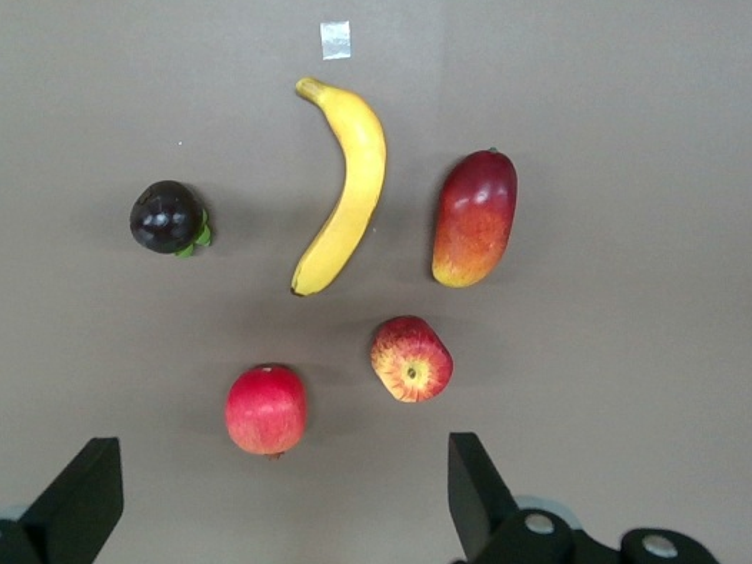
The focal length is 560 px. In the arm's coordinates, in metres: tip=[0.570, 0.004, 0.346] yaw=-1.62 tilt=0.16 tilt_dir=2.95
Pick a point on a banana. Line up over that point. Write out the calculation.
Banana: at (352, 118)
Where the gripper would land: (320, 212)
Gap right in the image: about 0.029 m
Gap up in the image: about 0.085 m
Image right, in the arm's axes = (cos(yaw), sin(yaw)) = (cos(-1.62), sin(-1.62)) = (-0.049, -0.999)
Image up, in the arm's axes = (-sin(yaw), cos(yaw)) = (0.999, -0.049)
Move = gap right * image right + gap up * image up = 0.029 * (-0.049, -0.999) + 0.085 * (0.999, -0.049) = (0.083, -0.033) m
Goal = tip + move = (0.570, 0.004) + (0.083, -0.033) = (0.653, -0.029) m
Length of the move = sqrt(0.083^2 + (-0.033)^2) = 0.089 m
Lined up before the move (within 0.02 m)? 0.089 >= 0.02, so no
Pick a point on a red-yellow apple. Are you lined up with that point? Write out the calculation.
Red-yellow apple: at (409, 357)
Where the gripper would land: (320, 212)
Gap right in the image: about 0.076 m
Gap up in the image: about -0.114 m
Image right, in the arm's axes = (cos(yaw), sin(yaw)) = (cos(-1.62), sin(-1.62)) = (-0.049, -0.999)
Image up, in the arm's axes = (-sin(yaw), cos(yaw)) = (0.999, -0.049)
Move = gap right * image right + gap up * image up = 0.076 * (-0.049, -0.999) + (-0.114) * (0.999, -0.049) = (-0.118, -0.070) m
Goal = tip + move = (0.570, 0.004) + (-0.118, -0.070) = (0.452, -0.066) m
Length of the move = sqrt((-0.118)^2 + (-0.070)^2) = 0.137 m
Lined up (within 0.02 m)? 0.137 >= 0.02, so no
